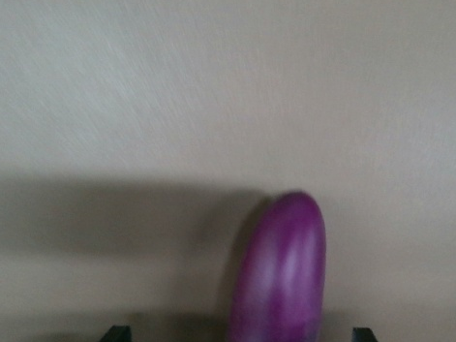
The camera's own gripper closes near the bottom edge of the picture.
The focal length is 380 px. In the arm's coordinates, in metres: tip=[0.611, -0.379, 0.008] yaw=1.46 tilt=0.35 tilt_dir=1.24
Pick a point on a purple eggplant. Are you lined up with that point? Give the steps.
Purple eggplant: at (275, 320)
Going straight down, the gripper lands at: (242, 336)
Error right in the picture ≈ 0.009 m
Error up in the picture ≈ 0.014 m
Picture right, in the arm's axes = (cos(yaw), sin(yaw)) = (cos(1.46), sin(1.46)) = (0.111, 0.994)
Picture up, in the arm's axes = (-sin(yaw), cos(yaw)) = (-0.994, 0.111)
Move = error right * picture right + error up * picture up = 0.009 * (0.111, 0.994) + 0.014 * (-0.994, 0.111) = (-0.013, 0.010) m
New position = tip + move = (0.611, -0.379) + (-0.013, 0.010) = (0.598, -0.369) m
Distance to move = sqrt((-0.013)^2 + 0.010^2) = 0.016 m
Lined up (within 0.02 m)? 0.016 < 0.02, so yes
